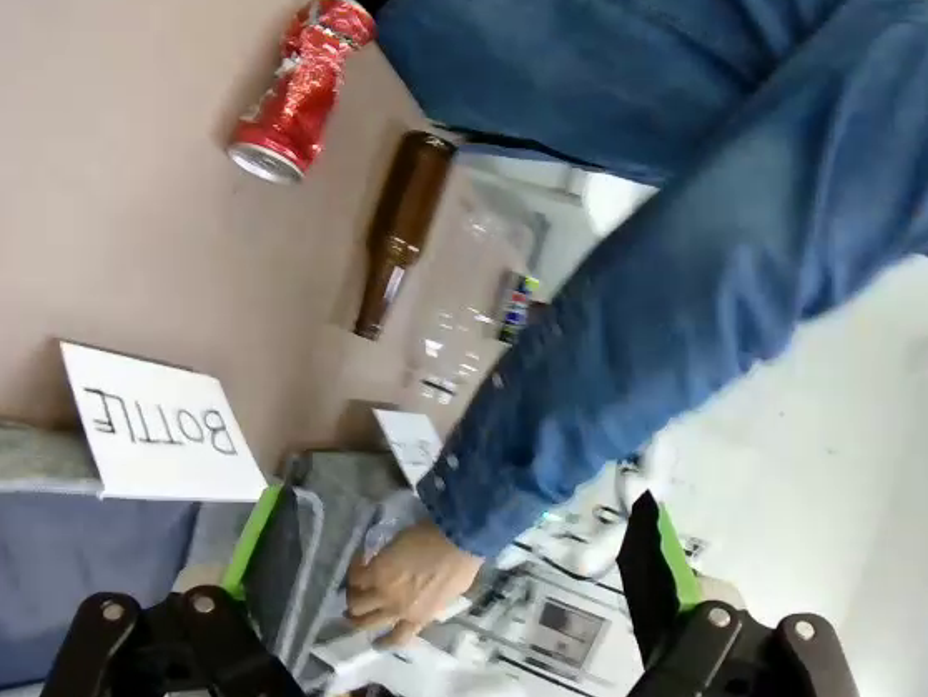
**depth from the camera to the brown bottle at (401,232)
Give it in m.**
0.526 m

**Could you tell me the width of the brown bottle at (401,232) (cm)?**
5.2 cm

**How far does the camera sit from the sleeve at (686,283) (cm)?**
34.2 cm

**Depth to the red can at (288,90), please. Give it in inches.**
13.9 in

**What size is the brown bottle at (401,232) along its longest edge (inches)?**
7.7 in

